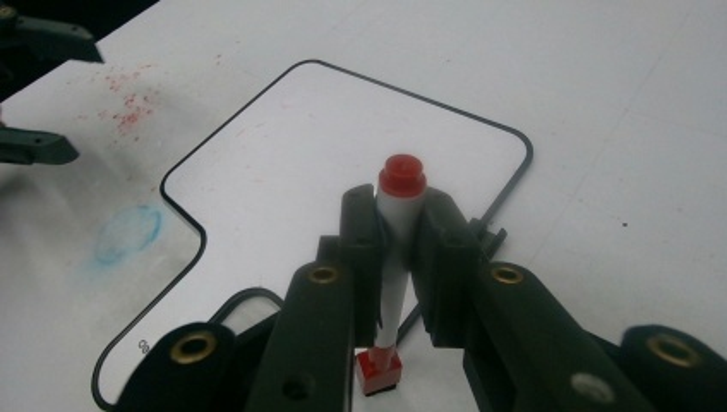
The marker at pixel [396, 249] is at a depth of 94mm.
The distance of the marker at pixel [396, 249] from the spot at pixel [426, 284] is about 15mm.
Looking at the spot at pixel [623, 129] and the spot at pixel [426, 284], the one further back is the spot at pixel [623, 129].
